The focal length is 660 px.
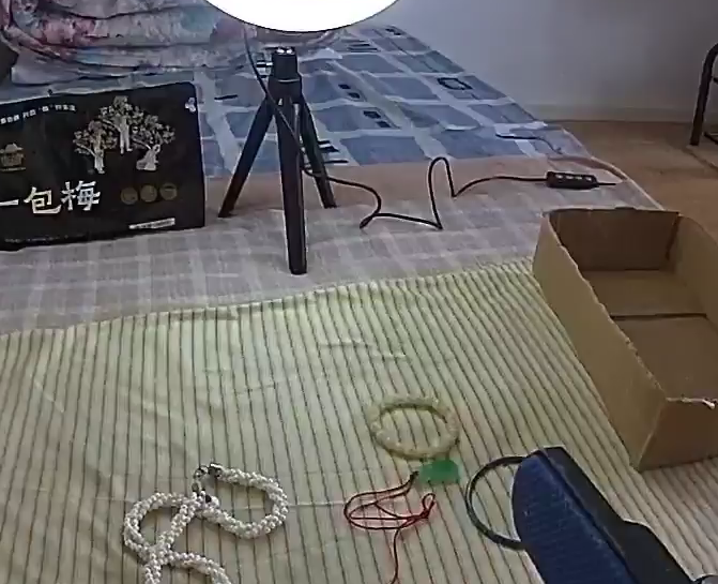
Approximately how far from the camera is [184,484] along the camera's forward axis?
0.379 m

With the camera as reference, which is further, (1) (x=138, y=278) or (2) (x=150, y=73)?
(2) (x=150, y=73)

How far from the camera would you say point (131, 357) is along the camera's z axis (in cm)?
47.0

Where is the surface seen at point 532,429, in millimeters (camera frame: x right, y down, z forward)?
(122, 94, 440)

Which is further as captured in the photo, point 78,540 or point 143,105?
point 143,105

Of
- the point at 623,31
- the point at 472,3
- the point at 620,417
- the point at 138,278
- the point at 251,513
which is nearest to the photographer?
the point at 251,513

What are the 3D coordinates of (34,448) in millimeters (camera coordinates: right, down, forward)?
(-206, 104, 382)

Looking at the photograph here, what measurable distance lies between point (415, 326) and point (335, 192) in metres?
0.260

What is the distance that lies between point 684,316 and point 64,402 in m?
0.525

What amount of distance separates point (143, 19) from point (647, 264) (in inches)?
40.11

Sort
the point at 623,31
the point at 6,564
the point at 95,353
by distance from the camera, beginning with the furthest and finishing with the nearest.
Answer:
1. the point at 623,31
2. the point at 95,353
3. the point at 6,564

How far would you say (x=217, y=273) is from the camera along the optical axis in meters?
0.586

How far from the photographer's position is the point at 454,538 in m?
0.363

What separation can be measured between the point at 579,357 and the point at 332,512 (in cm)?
24.5

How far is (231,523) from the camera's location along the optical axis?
354mm

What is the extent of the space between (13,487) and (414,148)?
71.5 centimetres

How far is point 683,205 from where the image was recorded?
1.615 m

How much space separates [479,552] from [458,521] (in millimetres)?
25

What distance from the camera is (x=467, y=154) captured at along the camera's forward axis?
0.904 metres

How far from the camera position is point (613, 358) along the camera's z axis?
44.4 cm

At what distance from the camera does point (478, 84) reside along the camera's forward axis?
1.279 metres

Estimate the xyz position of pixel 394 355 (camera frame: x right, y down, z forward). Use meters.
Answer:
(0.028, 0.048, 0.504)

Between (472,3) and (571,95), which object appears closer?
(472,3)
